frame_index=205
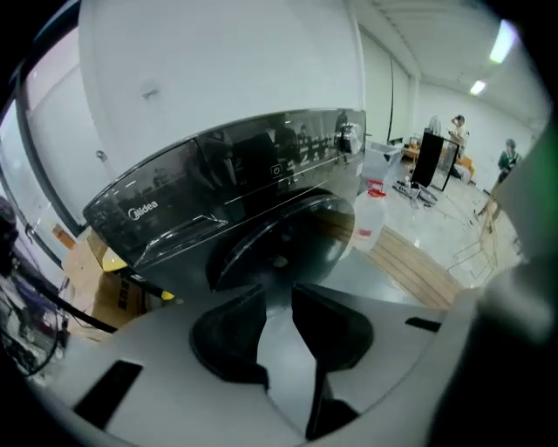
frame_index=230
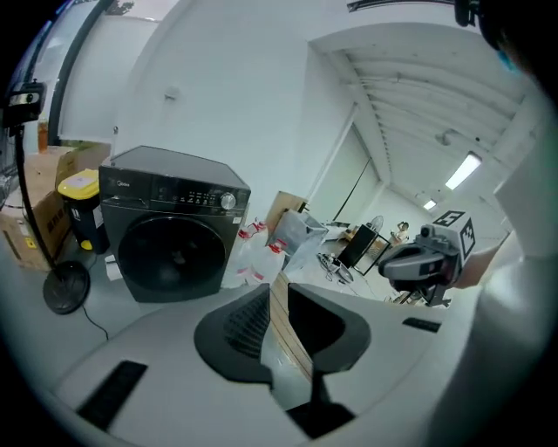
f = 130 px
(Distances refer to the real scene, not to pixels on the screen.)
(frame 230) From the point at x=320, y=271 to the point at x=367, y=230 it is 135.0 cm.
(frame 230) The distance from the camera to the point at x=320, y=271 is 222.2 cm.
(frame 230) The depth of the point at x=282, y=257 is 109.9 cm.
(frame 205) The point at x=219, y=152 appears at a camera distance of 13.4 cm.
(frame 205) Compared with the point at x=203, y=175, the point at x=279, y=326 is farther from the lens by 47.4 cm.
